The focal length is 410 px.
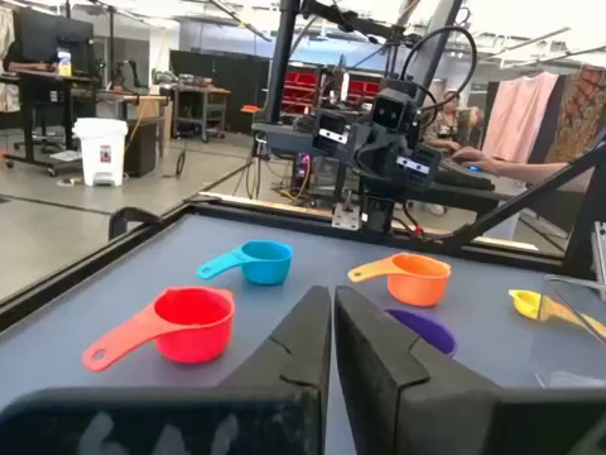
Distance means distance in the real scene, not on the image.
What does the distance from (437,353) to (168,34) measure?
589.9 centimetres

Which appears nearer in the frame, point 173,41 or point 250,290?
point 250,290

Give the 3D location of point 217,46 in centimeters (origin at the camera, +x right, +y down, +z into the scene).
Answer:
(-108.8, -230.7, 519.3)

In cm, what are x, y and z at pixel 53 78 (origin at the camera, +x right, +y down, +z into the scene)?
(-251.2, -149.4, 404.9)

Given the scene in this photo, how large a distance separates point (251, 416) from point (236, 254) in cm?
49.9

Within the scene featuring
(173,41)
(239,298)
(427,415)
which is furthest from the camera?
(173,41)

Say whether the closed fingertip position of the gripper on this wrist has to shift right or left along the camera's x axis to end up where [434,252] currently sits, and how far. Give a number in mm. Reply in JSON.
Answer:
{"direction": "right", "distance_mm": 245}

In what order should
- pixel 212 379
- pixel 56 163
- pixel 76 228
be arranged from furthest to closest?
pixel 56 163, pixel 76 228, pixel 212 379

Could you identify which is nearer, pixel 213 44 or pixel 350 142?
pixel 350 142

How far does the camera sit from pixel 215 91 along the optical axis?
17.221 ft

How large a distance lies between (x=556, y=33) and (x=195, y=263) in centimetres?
497.3

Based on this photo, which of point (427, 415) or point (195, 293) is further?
point (195, 293)

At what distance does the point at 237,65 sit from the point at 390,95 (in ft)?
16.85

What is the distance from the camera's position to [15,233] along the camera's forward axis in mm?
2820

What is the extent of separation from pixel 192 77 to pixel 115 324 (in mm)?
5426

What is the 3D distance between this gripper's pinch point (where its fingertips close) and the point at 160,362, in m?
0.30

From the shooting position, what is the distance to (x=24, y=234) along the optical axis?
2815 mm

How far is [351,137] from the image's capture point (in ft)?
1.91

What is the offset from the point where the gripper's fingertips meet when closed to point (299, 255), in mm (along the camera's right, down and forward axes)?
(-14, 27, 568)

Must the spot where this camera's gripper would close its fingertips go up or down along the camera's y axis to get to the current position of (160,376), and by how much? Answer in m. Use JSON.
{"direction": "down", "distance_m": 0.107}

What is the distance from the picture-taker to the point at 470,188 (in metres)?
1.23

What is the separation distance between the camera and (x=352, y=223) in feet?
2.66

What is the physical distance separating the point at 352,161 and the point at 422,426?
0.55 meters

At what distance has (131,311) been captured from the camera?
0.44 metres

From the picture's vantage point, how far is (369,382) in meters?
0.07

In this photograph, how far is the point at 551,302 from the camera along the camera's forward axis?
1.273 feet

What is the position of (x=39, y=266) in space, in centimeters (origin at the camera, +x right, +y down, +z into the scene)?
(-158.9, 23.2, 241.9)
